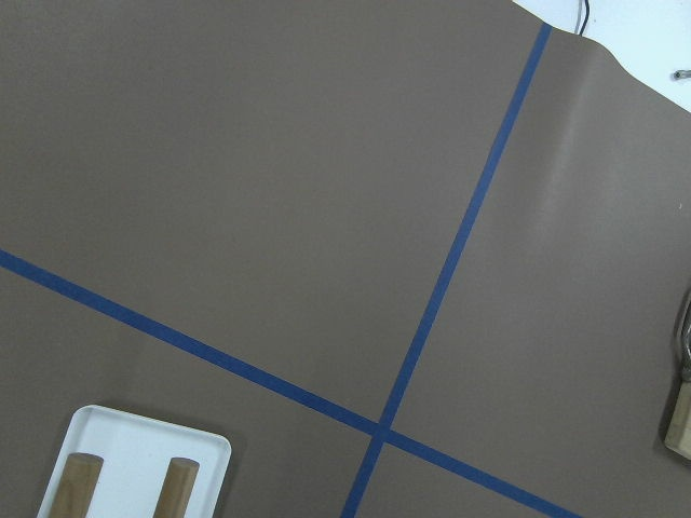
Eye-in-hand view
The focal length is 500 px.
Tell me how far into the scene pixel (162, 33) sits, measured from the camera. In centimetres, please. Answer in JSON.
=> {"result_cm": 38.4}
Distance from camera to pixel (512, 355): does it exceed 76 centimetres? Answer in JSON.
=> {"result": false}
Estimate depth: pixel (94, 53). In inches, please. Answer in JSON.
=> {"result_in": 14.6}
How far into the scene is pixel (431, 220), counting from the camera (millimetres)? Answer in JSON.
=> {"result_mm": 412}
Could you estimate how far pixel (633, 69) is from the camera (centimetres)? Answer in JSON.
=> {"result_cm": 60.4}
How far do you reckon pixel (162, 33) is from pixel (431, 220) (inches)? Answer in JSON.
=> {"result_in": 10.0}
